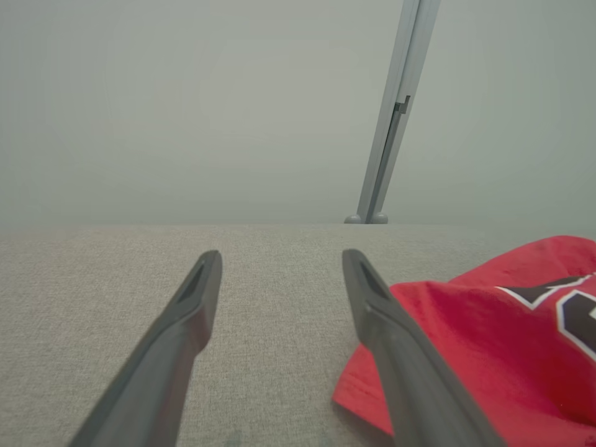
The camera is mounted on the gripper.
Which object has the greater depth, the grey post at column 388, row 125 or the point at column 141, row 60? the grey post at column 388, row 125
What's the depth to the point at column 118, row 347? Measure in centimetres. 19.7 cm
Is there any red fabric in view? Yes, there is.
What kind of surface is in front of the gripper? A flat, speckled grey-beige surface
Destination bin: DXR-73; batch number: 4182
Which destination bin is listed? DXR-73
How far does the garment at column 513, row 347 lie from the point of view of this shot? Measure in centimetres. 19.2 cm
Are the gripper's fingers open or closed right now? The gripper is open, with a wide gap between its fingers.
